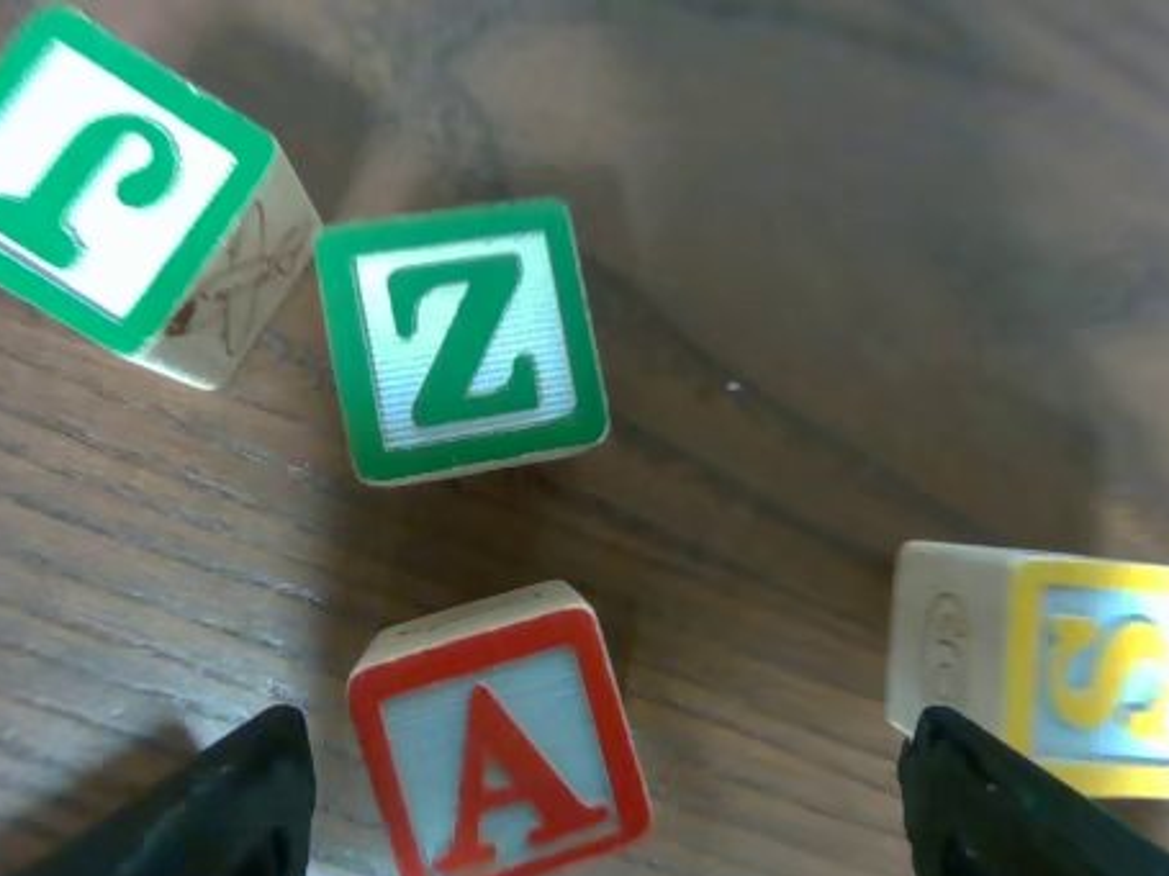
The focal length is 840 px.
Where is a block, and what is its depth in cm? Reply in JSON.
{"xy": [101, 191], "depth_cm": 9.0}
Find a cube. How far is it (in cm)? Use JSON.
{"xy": [1062, 643], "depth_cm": 10.5}
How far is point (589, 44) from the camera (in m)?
0.13
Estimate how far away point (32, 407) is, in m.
0.12
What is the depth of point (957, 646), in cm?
11.5
